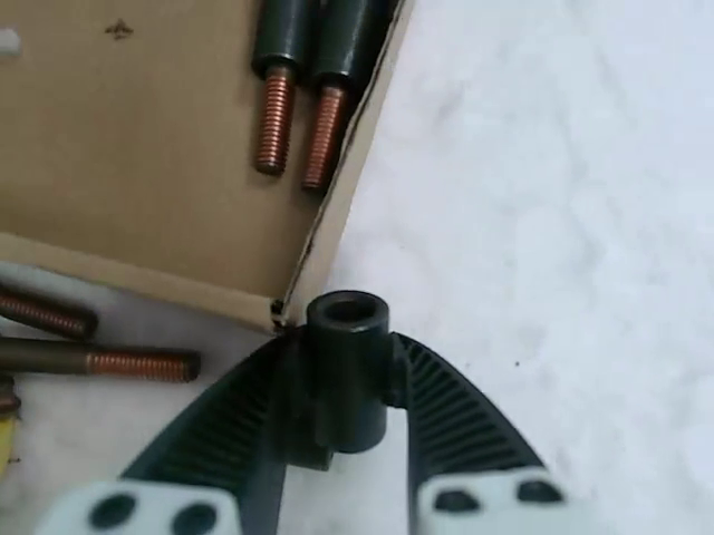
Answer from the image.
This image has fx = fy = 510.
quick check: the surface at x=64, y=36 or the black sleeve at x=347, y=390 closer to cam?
the black sleeve at x=347, y=390
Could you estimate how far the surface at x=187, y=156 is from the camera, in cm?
roughly 19.0 centimeters
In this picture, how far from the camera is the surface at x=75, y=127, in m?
roughly 0.196 meters
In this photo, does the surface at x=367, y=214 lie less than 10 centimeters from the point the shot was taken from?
no
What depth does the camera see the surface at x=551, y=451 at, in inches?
roughly 6.3 inches
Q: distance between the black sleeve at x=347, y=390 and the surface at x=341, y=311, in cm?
roughly 1.9 centimeters
